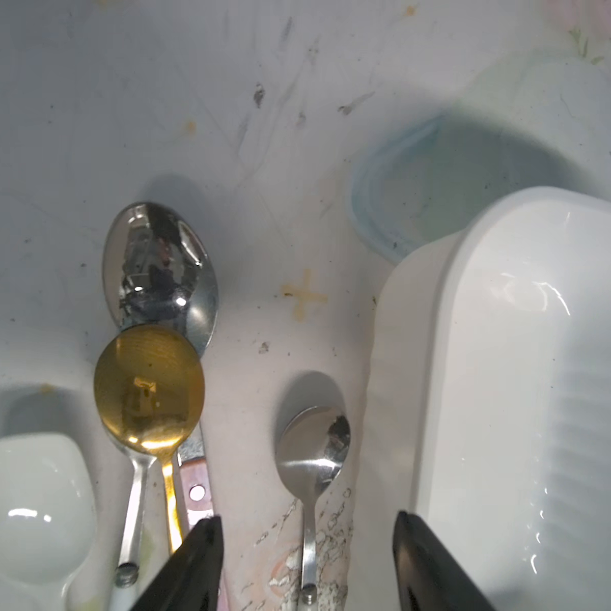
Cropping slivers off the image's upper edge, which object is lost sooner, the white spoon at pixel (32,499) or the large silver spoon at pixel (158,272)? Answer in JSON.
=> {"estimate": "the large silver spoon"}
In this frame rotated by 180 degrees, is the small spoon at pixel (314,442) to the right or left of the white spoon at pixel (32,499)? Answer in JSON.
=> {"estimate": "left"}
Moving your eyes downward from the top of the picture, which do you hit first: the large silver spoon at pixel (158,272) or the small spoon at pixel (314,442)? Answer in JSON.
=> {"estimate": "the large silver spoon"}
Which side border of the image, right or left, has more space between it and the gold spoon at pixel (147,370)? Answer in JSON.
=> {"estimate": "right"}
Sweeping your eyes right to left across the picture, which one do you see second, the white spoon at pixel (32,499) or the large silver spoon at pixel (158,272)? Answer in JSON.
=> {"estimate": "the white spoon"}
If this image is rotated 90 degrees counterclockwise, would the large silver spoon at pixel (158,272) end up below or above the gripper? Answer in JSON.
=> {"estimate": "below"}
